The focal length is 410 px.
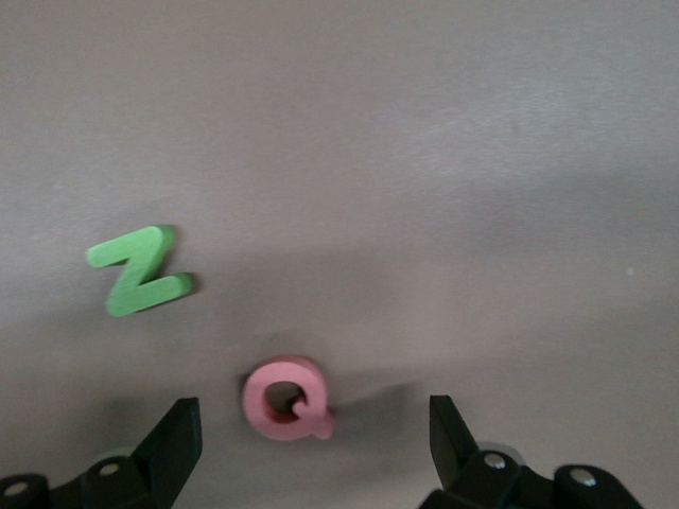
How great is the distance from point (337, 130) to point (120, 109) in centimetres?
8.6

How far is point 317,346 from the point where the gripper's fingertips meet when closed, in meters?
0.023

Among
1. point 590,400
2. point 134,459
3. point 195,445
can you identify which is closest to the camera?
point 134,459

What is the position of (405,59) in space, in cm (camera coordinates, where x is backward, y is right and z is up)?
(-15.4, 2.4, 7.4)

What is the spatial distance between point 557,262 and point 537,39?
8.4 cm

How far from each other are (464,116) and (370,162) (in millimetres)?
39

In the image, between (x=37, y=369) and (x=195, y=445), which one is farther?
(x=37, y=369)

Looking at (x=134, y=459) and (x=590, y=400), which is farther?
(x=590, y=400)

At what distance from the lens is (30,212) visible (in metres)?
0.165

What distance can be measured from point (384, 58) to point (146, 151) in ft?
0.325

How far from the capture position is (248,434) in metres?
0.172

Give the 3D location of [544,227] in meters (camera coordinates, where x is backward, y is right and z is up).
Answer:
(-0.159, 0.079, 0.011)

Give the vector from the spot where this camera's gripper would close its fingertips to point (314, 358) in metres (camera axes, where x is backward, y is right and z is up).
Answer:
(-0.004, 0.000, 0.018)

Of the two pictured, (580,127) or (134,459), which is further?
(580,127)

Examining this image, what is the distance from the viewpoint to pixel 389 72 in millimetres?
155

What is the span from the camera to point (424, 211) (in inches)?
6.27

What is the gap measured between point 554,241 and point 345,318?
0.286 ft

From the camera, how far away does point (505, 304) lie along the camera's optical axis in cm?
16.2

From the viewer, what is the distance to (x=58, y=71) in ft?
0.522

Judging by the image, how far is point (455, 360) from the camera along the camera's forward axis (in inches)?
6.50

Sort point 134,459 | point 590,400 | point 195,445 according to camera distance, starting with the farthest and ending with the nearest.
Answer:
point 590,400, point 195,445, point 134,459

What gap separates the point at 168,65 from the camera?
0.516ft

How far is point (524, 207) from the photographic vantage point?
158 millimetres

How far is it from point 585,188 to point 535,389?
0.270 feet

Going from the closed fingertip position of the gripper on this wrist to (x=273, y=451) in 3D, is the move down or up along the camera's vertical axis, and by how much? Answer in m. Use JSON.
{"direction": "down", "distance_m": 0.022}

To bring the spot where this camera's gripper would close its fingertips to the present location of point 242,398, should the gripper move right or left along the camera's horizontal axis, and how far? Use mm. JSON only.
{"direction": "left", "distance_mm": 31}

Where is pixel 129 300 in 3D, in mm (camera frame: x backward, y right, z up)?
(-160, -83, -17)
